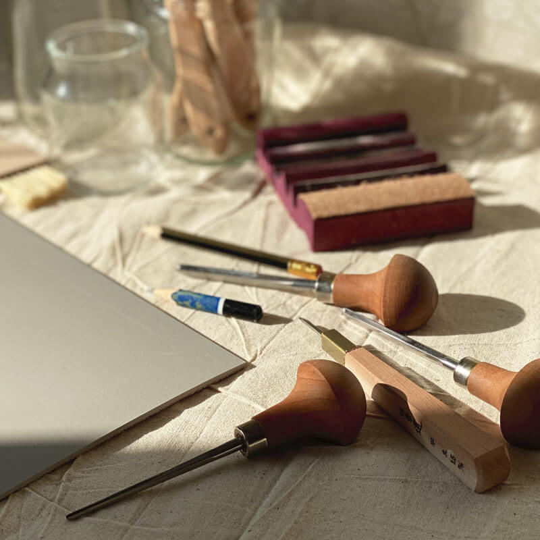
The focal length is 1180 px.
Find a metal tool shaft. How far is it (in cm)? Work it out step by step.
Location: (163, 476)
Endpoints: (67, 518), (244, 442)
Apparent span = √((244 - 67)² + (518 - 442)²) = 193 px
Physical span ≈ 6.8 cm
Depth = focal length × physical span / apparent span = 1180 × 6.8 / 193 = 41.6 cm
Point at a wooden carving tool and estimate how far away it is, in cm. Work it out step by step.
Location: (279, 424)
Endpoints: (66, 518), (360, 386)
Apparent span = √((360 - 66)² + (518 - 386)²) = 322 px
Physical span ≈ 11.6 cm
Depth = focal length × physical span / apparent span = 1180 × 11.6 / 322 = 42.5 cm
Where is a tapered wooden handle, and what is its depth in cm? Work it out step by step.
Location: (433, 422)
Endpoints: (346, 354), (503, 480)
Apparent span = √((503 - 346)² + (480 - 354)²) = 201 px
Physical span ≈ 7.2 cm
Depth = focal length × physical span / apparent span = 1180 × 7.2 / 201 = 42.3 cm
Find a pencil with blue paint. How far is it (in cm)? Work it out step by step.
Location: (210, 304)
Endpoints: (150, 290), (262, 314)
Apparent span = √((262 - 150)² + (314 - 290)²) = 115 px
Physical span ≈ 4.9 cm
Depth = focal length × physical span / apparent span = 1180 × 4.9 / 115 = 50.3 cm
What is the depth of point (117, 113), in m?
0.689
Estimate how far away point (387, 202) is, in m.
0.556
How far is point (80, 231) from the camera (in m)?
0.589
